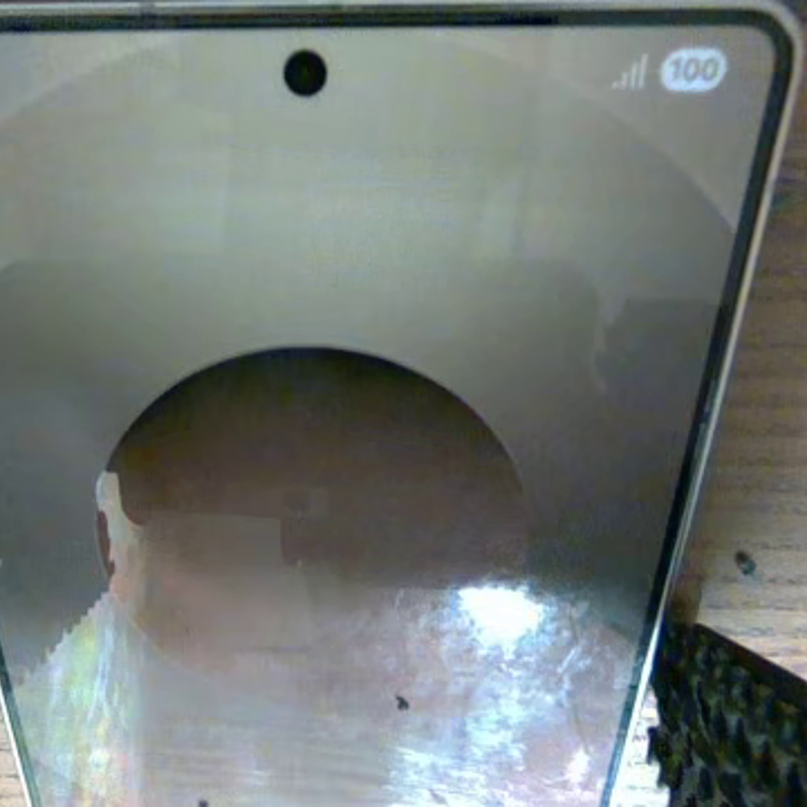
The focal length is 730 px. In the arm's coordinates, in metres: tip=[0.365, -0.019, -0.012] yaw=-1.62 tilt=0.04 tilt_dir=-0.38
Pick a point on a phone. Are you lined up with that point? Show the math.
Phone: at (308, 449)
Where the gripper would land: (304, 661)
Gap right in the image ≈ 0.000 m
Gap up in the image ≈ 0.033 m
Image right, in the arm's axes = (cos(yaw), sin(yaw)) = (cos(-1.62), sin(-1.62)) = (-0.049, -0.999)
Image up, in the arm's axes = (-sin(yaw), cos(yaw)) = (0.999, -0.049)
Move = gap right × image right + gap up × image up = 0.000 × (-0.049, -0.999) + 0.033 × (0.999, -0.049) = (0.033, -0.002) m
Target = tip + move = (0.365, -0.019) + (0.033, -0.002) = (0.398, -0.021) m
Distance to move = √(0.033² + (-0.002)²) = 0.033 m
Lined up (within 0.02 m)? 0.033 ≥ 0.02, so no
